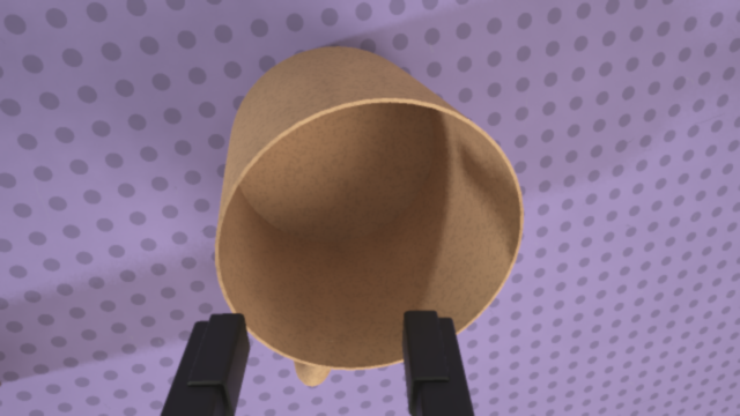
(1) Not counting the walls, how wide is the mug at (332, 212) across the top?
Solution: 0.10 metres.
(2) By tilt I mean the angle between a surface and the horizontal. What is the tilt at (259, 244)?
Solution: 89°.
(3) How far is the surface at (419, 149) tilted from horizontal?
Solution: 0°.
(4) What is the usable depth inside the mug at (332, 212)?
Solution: 0.09 metres.
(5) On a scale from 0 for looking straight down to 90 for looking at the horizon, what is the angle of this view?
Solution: 30°.
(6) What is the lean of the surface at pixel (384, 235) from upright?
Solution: 1°.
